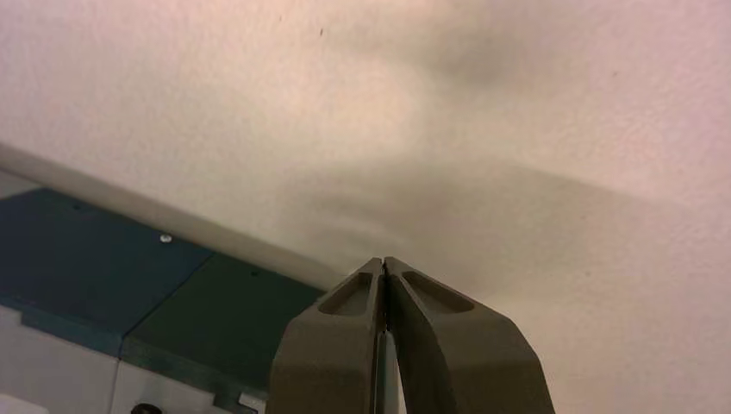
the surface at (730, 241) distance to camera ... 16.9cm
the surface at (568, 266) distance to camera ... 18.1cm
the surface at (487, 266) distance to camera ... 18.5cm
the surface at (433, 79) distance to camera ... 16.2cm
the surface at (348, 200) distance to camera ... 18.2cm
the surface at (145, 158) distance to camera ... 18.5cm
